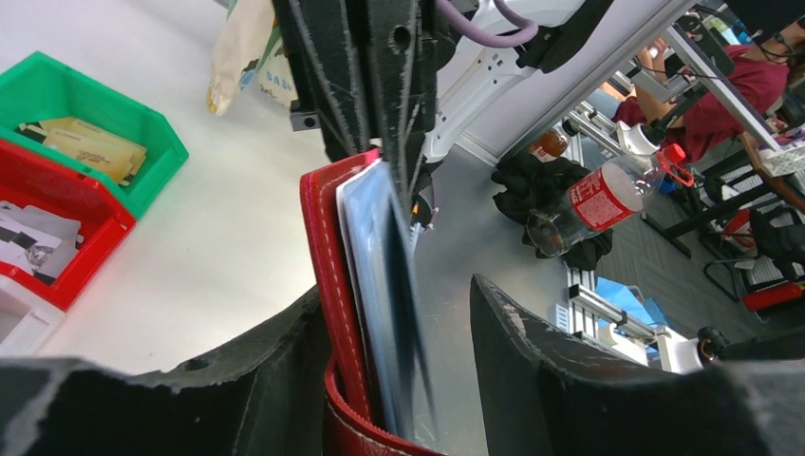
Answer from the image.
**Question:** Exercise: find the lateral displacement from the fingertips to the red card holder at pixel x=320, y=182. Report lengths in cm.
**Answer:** I'd say 1.8 cm left.

